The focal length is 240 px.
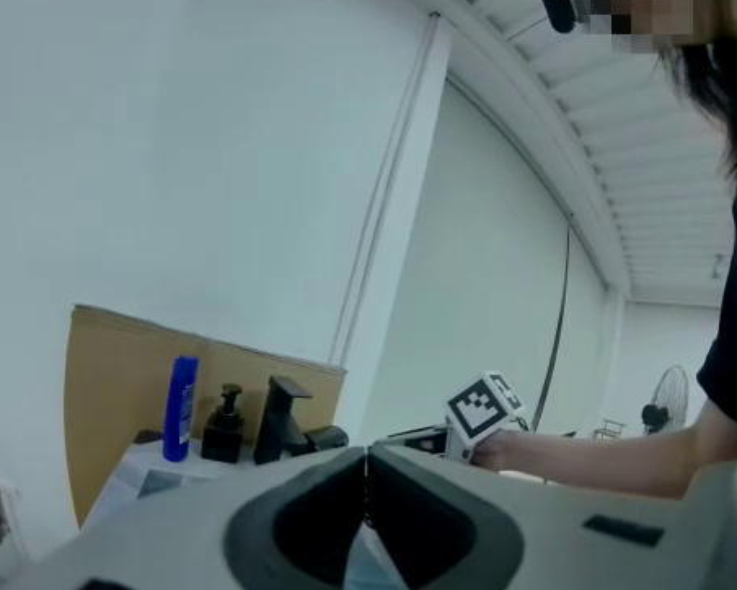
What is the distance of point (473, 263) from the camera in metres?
1.119

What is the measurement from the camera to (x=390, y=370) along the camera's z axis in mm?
863

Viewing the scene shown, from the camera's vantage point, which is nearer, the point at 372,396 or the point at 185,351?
the point at 185,351

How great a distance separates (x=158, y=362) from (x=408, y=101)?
3.319 ft

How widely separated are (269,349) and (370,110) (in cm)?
73.6

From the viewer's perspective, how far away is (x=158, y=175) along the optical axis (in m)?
0.408

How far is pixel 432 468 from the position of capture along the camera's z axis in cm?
7.3

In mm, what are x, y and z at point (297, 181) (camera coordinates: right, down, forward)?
(-166, -273, 559)

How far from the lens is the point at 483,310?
115.3 cm

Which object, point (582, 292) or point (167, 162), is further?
point (582, 292)

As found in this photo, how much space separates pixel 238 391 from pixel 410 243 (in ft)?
2.486

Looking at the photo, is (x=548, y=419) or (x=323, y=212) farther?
(x=548, y=419)

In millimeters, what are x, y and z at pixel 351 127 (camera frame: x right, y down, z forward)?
(-46, -471, 635)

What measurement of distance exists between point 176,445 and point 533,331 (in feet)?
5.988

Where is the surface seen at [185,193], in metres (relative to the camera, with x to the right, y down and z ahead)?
(-0.381, -0.226, 0.436)

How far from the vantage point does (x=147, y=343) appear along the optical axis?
36.6 cm

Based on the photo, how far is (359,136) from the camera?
2.123ft

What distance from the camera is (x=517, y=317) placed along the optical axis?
52.40 inches

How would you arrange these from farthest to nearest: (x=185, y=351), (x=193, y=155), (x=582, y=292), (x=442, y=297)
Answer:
(x=582, y=292), (x=442, y=297), (x=193, y=155), (x=185, y=351)

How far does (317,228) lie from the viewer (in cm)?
57.9

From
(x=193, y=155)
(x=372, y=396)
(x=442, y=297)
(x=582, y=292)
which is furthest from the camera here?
(x=582, y=292)

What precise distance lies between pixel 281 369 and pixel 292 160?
19.22 inches

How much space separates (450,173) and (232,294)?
3.433ft
